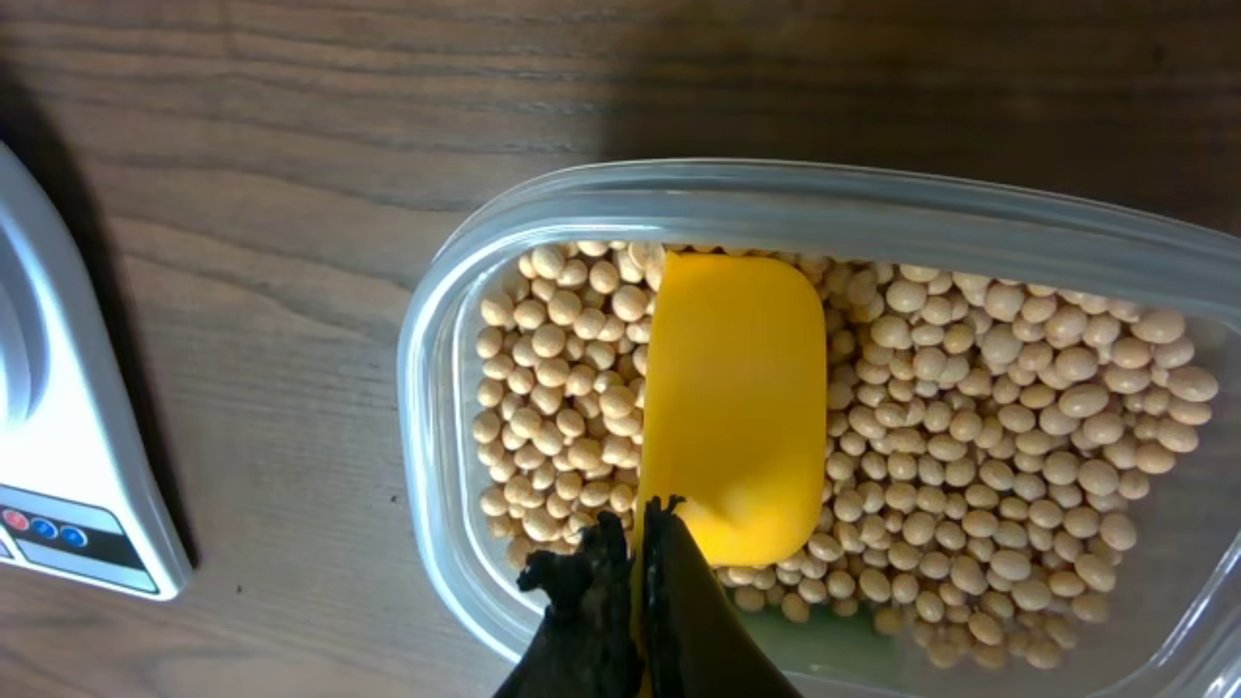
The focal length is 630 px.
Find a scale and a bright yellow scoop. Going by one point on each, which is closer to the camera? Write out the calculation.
Scale: at (88, 532), depth ≈ 24.8 cm
Bright yellow scoop: at (733, 433), depth ≈ 11.4 cm
Depths: 11.4 < 24.8
Closer to the camera: bright yellow scoop
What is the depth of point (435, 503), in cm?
13.3
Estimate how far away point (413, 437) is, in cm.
12.4
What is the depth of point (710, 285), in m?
0.12
